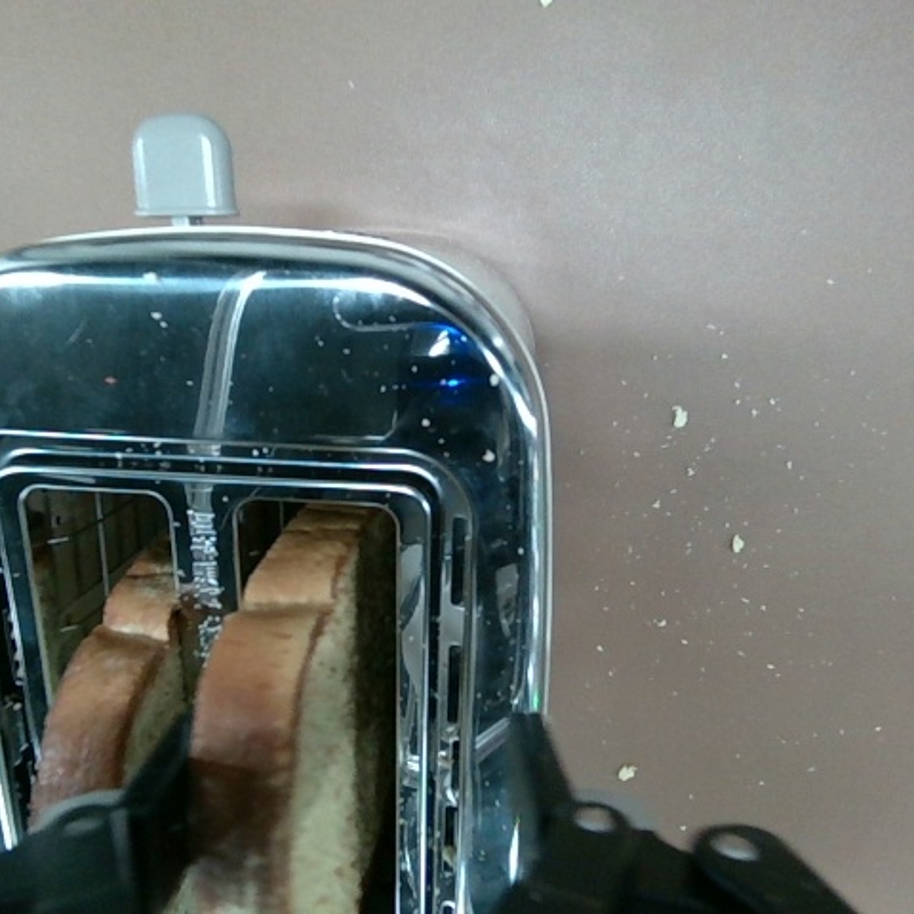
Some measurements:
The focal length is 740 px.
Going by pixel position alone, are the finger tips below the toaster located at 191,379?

yes

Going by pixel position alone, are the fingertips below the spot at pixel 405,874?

no

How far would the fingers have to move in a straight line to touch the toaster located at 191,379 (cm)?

8.8 centimetres

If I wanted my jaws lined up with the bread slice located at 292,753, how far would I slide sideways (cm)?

left by 1.0 centimetres

